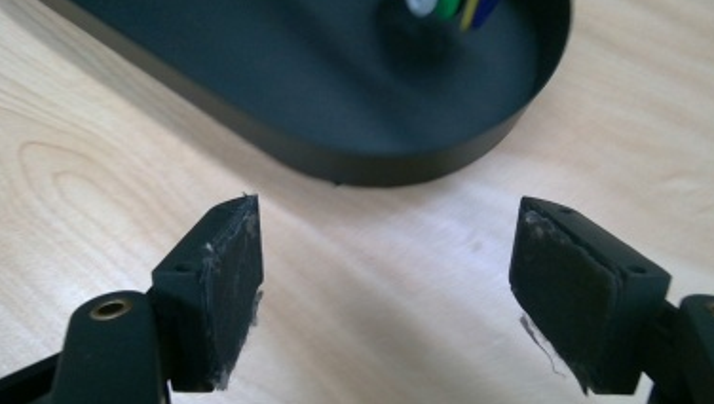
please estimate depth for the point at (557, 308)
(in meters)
Around 0.083 meters.
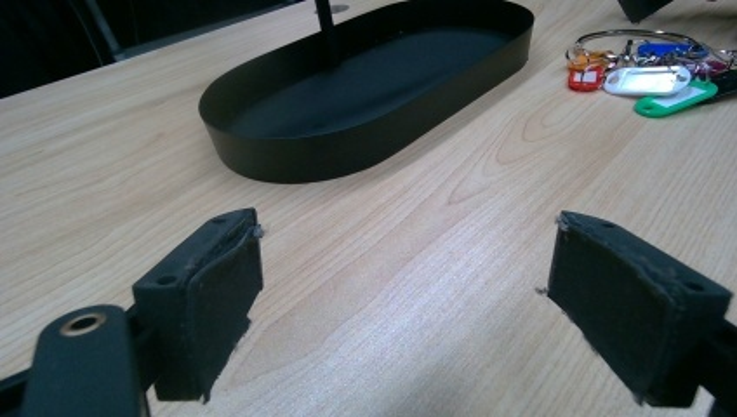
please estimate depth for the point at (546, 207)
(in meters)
Around 0.188 meters.
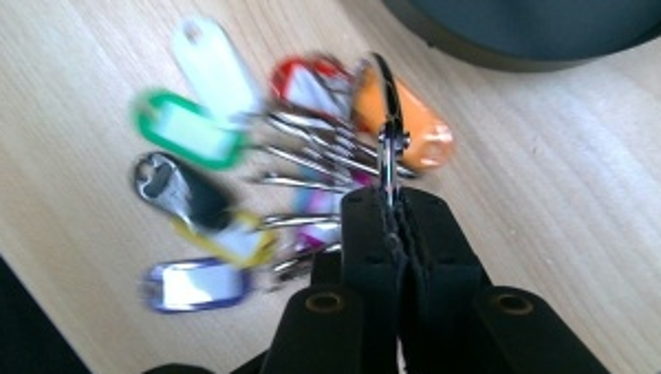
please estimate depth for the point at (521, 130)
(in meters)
Around 0.192 meters.
